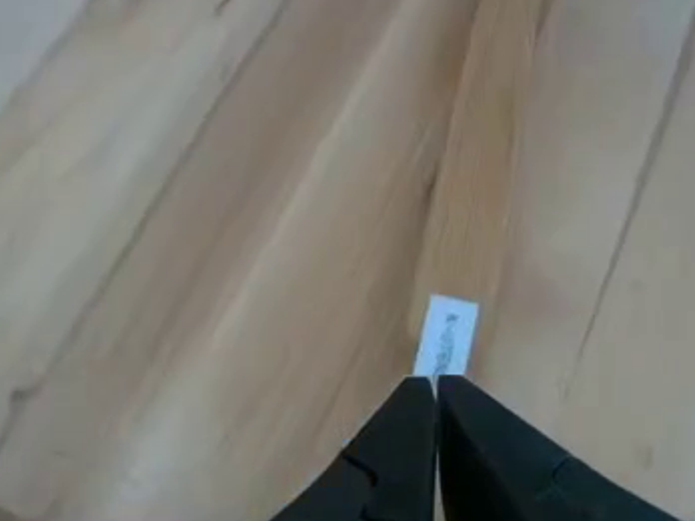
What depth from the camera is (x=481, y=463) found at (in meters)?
0.073

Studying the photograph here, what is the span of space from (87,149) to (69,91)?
0.021m

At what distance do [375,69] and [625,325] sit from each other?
0.340 ft

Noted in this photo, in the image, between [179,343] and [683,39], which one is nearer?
[179,343]

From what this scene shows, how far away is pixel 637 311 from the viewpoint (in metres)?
0.169

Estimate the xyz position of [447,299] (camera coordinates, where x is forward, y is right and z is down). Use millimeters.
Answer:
(169, 27, 10)

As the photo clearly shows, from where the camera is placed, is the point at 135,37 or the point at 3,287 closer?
the point at 3,287

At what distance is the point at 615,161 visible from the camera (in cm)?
18.7

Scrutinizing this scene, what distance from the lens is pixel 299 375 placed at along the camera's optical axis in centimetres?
16.1

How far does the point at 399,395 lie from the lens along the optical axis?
3.68 inches

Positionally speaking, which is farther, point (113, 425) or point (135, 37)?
point (135, 37)

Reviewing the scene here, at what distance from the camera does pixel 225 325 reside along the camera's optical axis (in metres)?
0.166

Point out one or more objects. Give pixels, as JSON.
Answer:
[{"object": "small white label", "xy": [449, 335]}]

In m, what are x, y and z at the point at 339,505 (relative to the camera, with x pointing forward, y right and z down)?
(0.061, -0.001, 0.024)

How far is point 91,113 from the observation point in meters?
0.190

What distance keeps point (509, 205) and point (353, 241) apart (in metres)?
0.045

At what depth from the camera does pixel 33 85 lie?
0.194 meters
